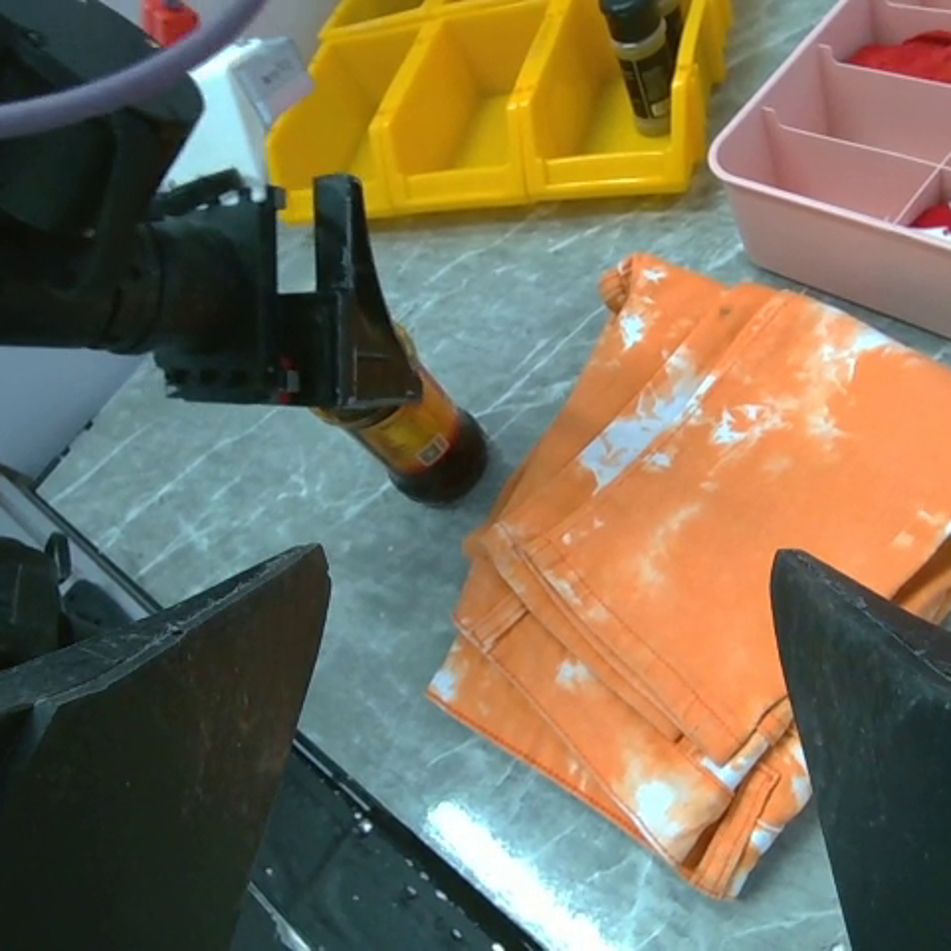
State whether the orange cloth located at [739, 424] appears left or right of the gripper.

I'm going with right.

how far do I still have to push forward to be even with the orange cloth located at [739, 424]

8.2 inches forward.

